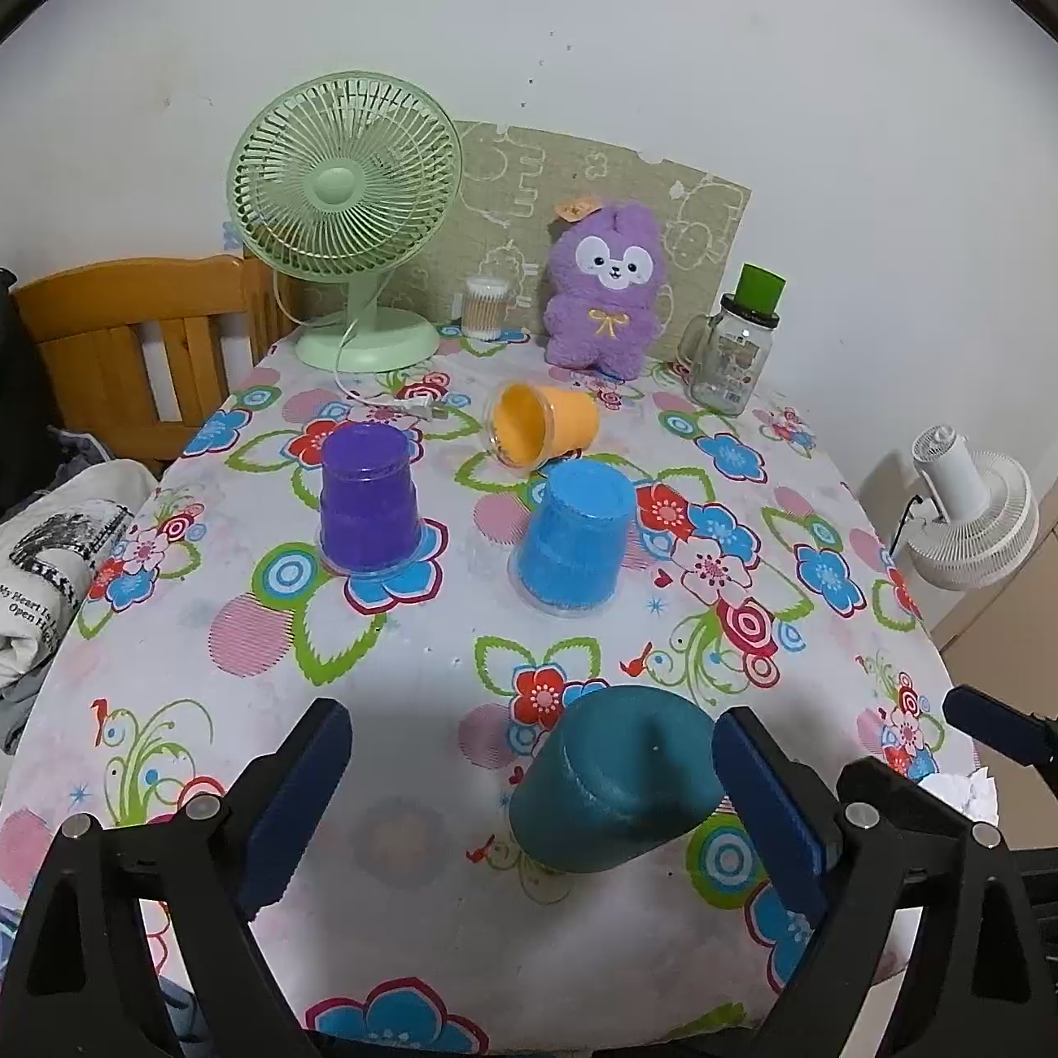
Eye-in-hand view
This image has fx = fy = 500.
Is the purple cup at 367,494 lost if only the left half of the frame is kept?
no
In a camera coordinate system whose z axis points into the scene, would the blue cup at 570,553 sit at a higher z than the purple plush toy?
no
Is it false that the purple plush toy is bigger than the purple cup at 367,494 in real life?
no
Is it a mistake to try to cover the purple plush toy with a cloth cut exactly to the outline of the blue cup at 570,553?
yes
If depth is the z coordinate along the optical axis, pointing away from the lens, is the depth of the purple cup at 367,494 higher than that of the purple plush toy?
no
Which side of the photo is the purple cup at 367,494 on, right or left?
left
